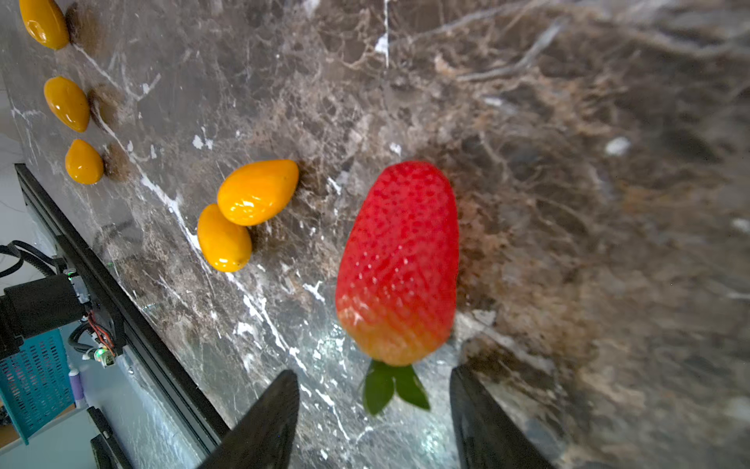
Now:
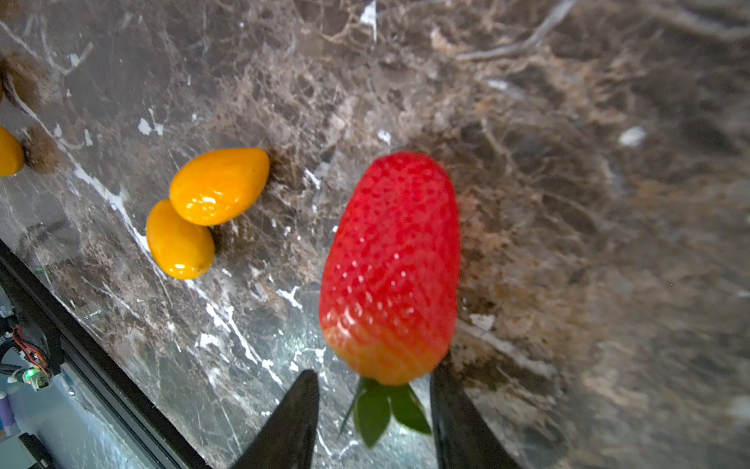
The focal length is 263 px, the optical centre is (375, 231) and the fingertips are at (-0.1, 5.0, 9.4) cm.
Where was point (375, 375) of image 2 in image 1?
[381, 355]
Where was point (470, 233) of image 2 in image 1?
[471, 234]
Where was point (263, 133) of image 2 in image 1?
[293, 146]
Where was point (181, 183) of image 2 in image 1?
[226, 190]
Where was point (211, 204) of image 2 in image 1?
[250, 207]
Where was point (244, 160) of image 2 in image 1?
[277, 170]
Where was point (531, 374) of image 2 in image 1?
[531, 369]
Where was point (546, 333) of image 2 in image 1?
[544, 329]
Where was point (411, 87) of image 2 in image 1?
[418, 105]
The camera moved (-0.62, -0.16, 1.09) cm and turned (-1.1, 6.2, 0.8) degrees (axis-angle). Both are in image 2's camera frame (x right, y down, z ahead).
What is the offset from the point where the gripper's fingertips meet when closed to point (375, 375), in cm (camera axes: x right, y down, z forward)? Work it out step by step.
In image 1: (381, 355)
Lens distortion: small
Without the rotation = (381, 355) rotated by (1.1, -6.2, -0.8) degrees = (354, 349)
Parallax in y = 349 − 375 = -26 px
Pixels from centre = 349 − 231 = 118 px
Depth = (focal length × move down − pixels from centre × move ahead) / parallax = (263 × (-0.16) − 118 × 1.09) / (-26) = (-42.08 − 128.62) / (-26) = -170.7 / (-26) = 6.6 cm
Right of the camera ≈ 0.0 cm
Down from the camera ≈ 3.4 cm
From the fingertips = (right, down, depth) − fingertips = (0.0, 3.4, 6.6) − (-0.1, 5.0, 9.4) = (0.1, -1.6, -2.8) cm
Would closing now pinch that exact spot? no
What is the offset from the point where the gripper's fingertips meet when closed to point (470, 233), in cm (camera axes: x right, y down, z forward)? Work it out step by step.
In image 1: (471, 234)
Lens distortion: small
Without the rotation = (471, 234) rotated by (1.1, -6.2, -0.8) degrees = (440, 228)
Parallax in x = 440 − 470 = -30 px
Pixels from centre = 440 − 375 = 65 px
Depth = (focal length × move right − pixels from centre × move ahead) / parallax = (263 × (-0.62) − 65 × 1.09) / (-30) = (-163.06 − 70.85) / (-30) = -233.91 / (-30) = 7.8 cm
Right of the camera = (x − centre x) × depth / focal length = (470 − 375) × 7.8 / 263 = 2.8 cm
Down from the camera = (y − centre y) × depth / focal length = (233 − 231) × 7.8 / 263 = 0.1 cm
From the fingertips = (right, down, depth) − fingertips = (2.8, 0.1, 7.8) − (-0.1, 5.0, 9.4) = (2.9, -4.9, -1.6) cm
Would closing now pinch that exact spot? no
